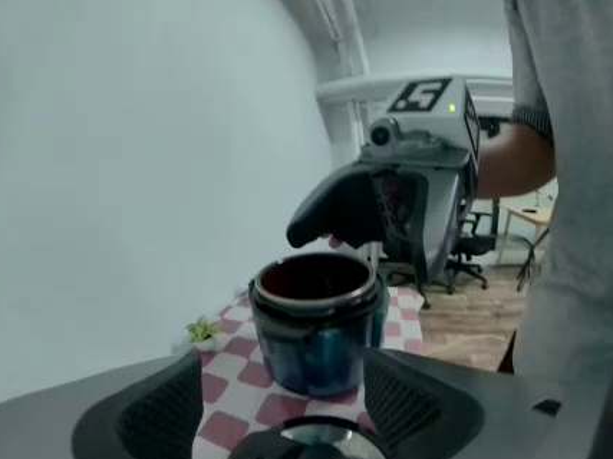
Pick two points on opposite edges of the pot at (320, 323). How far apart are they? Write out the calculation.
Real size ≈ 28.0 cm
Opposite edges: (310, 253), (335, 395)
Size in pixels = sqrt((335 - 310)^2 + (395 - 253)^2) = 144 px
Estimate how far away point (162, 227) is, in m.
0.51
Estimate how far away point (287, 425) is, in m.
0.27
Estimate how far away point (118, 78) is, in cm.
35.2
